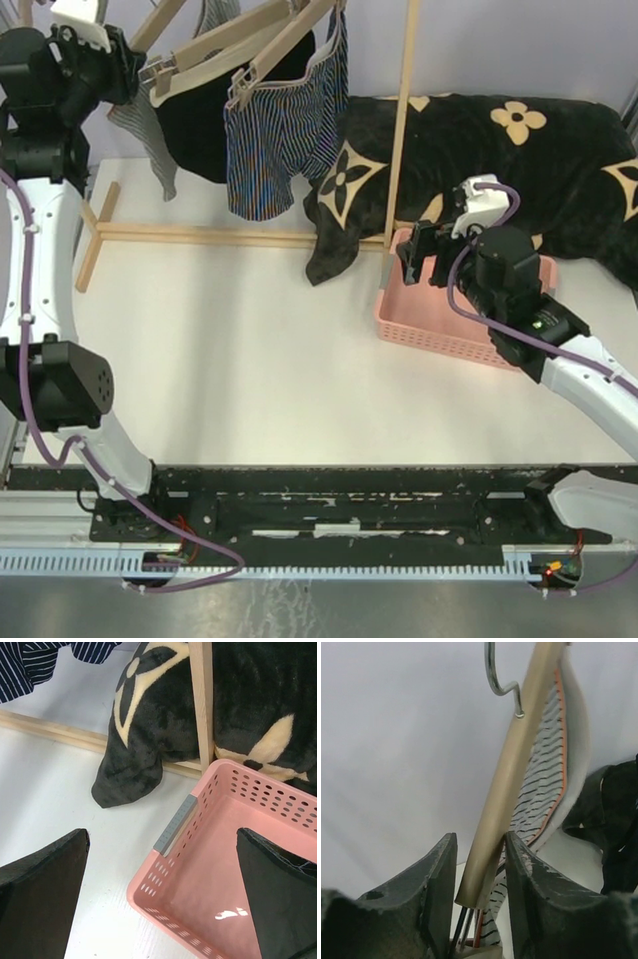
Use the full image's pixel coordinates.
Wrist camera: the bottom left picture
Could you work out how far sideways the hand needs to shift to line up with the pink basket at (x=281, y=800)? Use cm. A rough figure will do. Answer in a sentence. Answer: The TCP must translate sideways to align with the pink basket at (x=281, y=800), by 15 cm right.
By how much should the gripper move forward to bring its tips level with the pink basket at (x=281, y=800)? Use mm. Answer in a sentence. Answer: For the fingertips to be even with the pink basket at (x=281, y=800), the arm must advance 143 mm.
